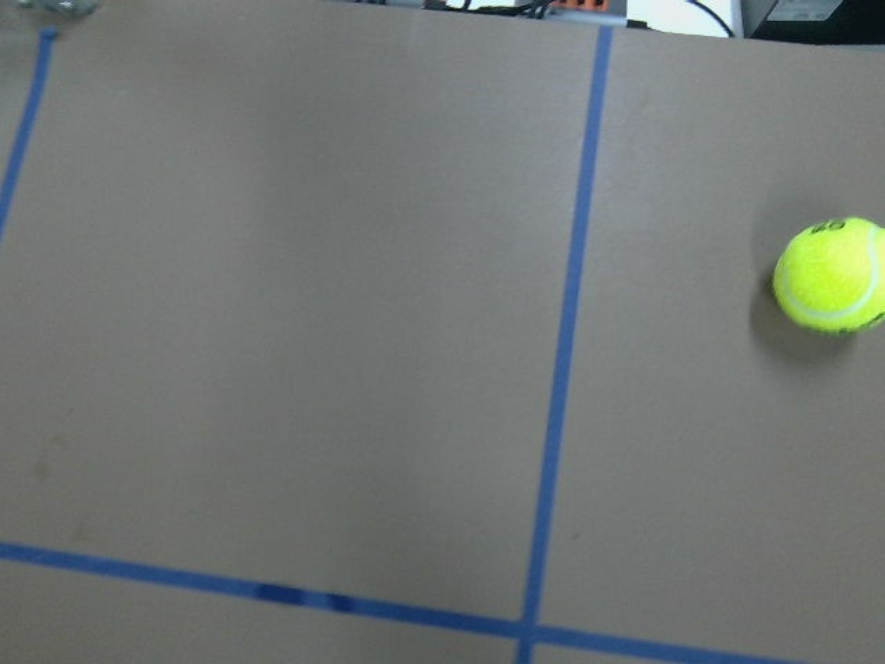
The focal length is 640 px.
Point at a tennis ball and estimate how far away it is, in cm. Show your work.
Pixel: (827, 273)
Endpoints: (828, 220), (828, 332)
Size in the image = 332 - 220 = 112 px
True size ~ 6.6 cm
Distance from the camera = focal length * true size / size in the image = 640 * 6.6 / 112 = 37.7 cm
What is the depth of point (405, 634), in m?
0.355
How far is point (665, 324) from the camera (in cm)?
38.3
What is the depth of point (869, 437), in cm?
36.6
